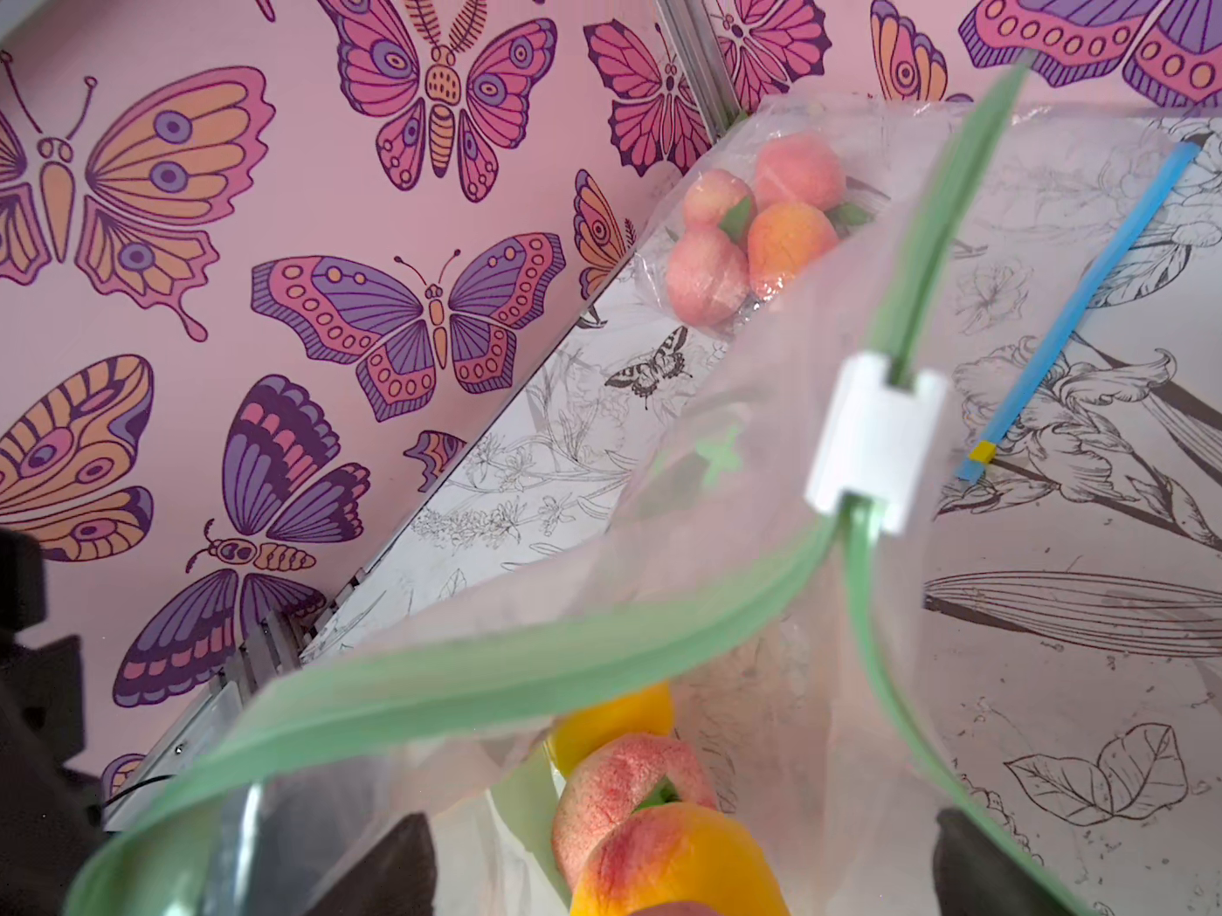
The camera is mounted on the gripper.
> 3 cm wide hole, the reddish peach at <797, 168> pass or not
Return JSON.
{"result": false}
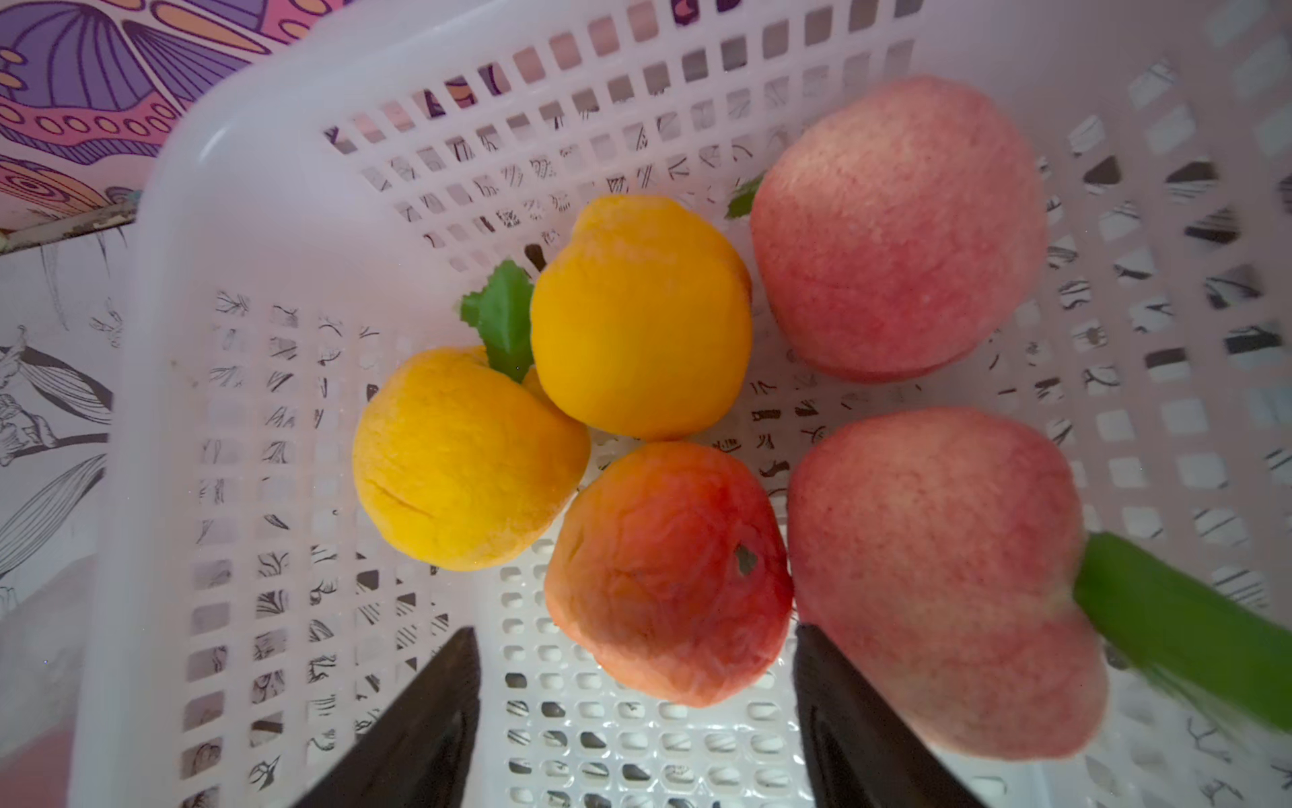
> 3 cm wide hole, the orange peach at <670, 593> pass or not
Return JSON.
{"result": false}
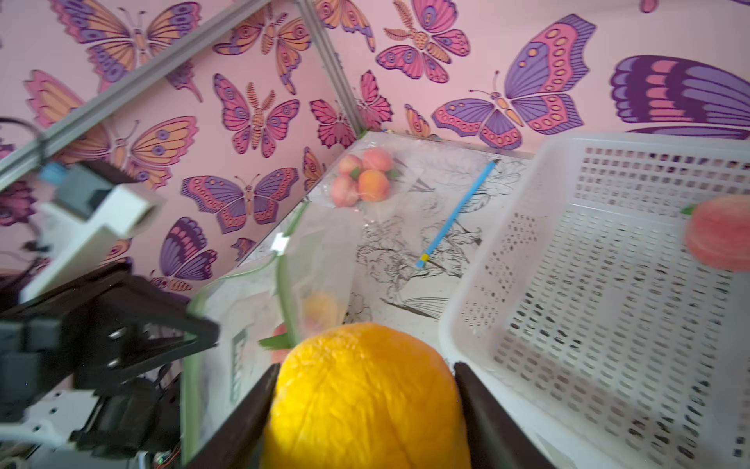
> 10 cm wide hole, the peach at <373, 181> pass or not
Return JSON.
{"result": true}
